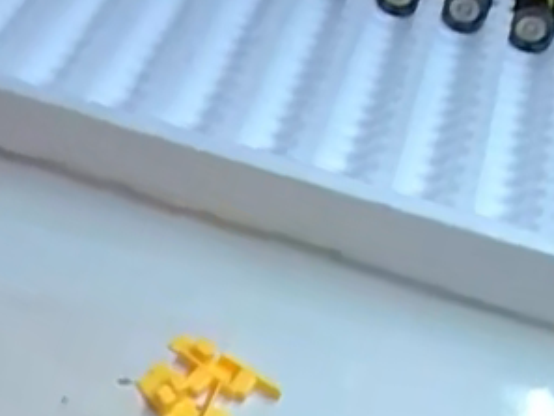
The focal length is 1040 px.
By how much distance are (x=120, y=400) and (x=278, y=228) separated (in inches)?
3.66

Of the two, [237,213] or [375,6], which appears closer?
[237,213]

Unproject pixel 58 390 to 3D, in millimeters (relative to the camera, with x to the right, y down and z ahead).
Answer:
(-76, 63, 359)

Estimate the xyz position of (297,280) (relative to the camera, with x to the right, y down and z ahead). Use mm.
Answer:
(8, 28, 404)

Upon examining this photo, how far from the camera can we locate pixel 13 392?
0.360 metres

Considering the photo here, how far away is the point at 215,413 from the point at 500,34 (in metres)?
0.234

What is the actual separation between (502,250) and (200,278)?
0.368 feet

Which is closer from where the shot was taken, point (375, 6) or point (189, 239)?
point (189, 239)

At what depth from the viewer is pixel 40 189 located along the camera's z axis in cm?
41.7

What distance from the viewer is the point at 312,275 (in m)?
0.406

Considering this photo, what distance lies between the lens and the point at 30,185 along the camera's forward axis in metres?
0.417

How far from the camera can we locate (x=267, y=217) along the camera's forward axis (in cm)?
40.2

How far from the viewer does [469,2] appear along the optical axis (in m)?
0.498

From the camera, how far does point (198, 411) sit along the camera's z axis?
35.7 centimetres

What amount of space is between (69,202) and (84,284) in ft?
0.139

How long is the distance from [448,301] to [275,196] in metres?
0.080

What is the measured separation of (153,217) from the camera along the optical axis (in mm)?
415

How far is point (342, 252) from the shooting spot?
40.7 centimetres

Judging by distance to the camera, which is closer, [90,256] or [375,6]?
[90,256]

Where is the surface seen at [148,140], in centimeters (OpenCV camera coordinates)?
(-4.8, -2.5, 38.4)

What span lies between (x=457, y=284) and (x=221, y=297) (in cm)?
9.0
